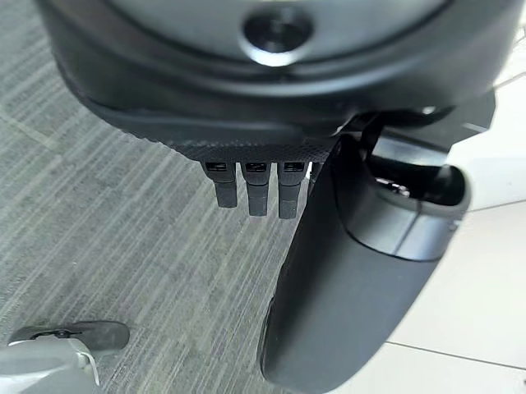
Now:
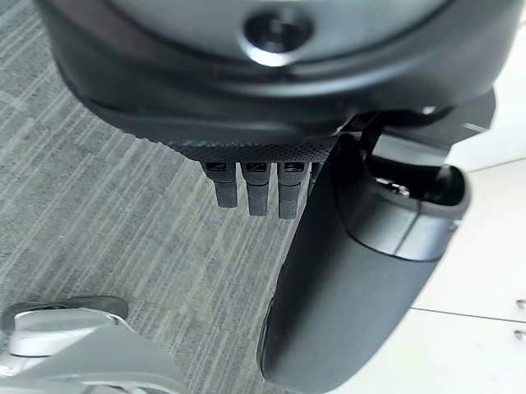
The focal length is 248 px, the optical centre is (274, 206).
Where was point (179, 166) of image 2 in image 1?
[190, 198]
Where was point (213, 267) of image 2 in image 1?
[215, 296]
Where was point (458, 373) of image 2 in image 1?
out of view
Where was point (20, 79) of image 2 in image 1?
[53, 121]
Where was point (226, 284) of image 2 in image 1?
[227, 314]
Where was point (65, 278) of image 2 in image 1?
[73, 303]
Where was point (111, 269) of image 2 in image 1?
[117, 295]
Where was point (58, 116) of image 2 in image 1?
[83, 153]
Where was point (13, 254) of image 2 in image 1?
[28, 278]
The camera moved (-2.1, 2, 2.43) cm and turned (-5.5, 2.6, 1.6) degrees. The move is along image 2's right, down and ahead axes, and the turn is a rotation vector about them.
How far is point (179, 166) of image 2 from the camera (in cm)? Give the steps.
Match in image 1: (190, 198)
Lens distortion: small
Without the rotation = (190, 198) rotated by (5.5, -2.6, -1.6) degrees = (176, 176)
Shift in y = 176 − 166 = 10 px
Pixels from centre = 176 − 206 = -30 px
Depth = (focal length × move down − pixels from centre × move ahead) ÷ shift = (248 × 2 − (-30) × 2.43) ÷ 10 = (496 − (-72.9)) ÷ 10 = 568.9 ÷ 10 = 56.9 cm
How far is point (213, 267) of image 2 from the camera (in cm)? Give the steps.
Match in image 1: (215, 296)
Lens distortion: small
Without the rotation = (215, 296) rotated by (5.5, -2.6, -1.6) degrees = (207, 272)
Shift in x = 207 − 213 = -6 px, too small to triangulate
Depth by eye ≈ 59.4 cm
